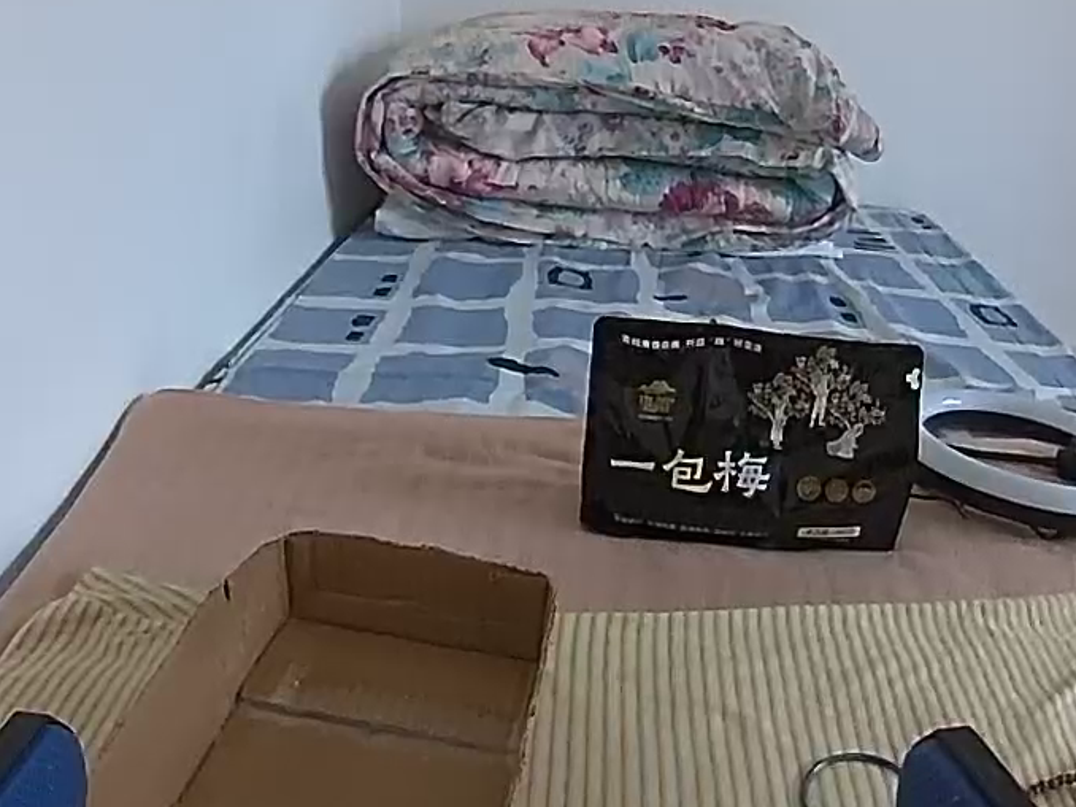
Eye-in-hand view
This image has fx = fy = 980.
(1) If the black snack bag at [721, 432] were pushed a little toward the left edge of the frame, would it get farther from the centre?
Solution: No.
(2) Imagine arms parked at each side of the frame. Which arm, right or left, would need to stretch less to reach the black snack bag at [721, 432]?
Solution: Right.
